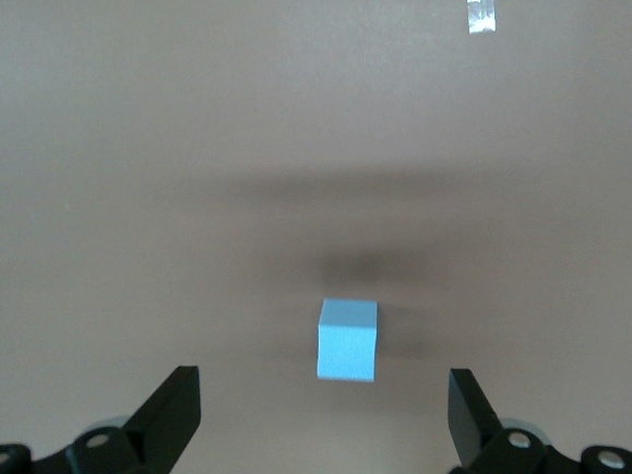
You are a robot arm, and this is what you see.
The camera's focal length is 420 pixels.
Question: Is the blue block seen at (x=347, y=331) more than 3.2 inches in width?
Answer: No

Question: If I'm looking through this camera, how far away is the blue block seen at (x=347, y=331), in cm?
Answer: Estimated at 42.0 centimetres.

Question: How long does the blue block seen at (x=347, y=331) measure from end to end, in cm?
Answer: It's about 8.3 centimetres long.

